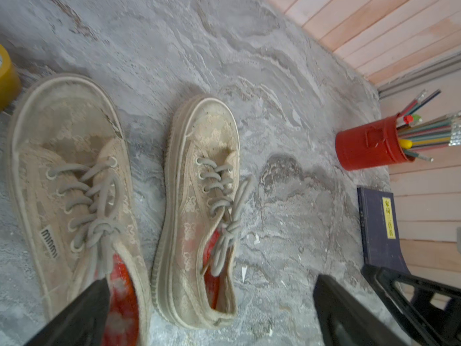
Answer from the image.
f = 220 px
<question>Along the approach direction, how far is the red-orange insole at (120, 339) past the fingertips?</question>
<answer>Approx. 1.0 inches</answer>
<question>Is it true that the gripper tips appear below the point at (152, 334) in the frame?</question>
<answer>No</answer>
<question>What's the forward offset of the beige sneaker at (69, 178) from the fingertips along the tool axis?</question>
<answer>Approx. 3.4 inches</answer>
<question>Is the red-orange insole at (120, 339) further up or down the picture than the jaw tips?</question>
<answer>Down</answer>
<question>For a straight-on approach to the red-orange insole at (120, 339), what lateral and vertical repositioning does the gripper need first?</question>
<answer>2.6 inches left, 3.5 inches down</answer>
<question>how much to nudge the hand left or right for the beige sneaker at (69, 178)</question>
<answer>4.4 inches left</answer>
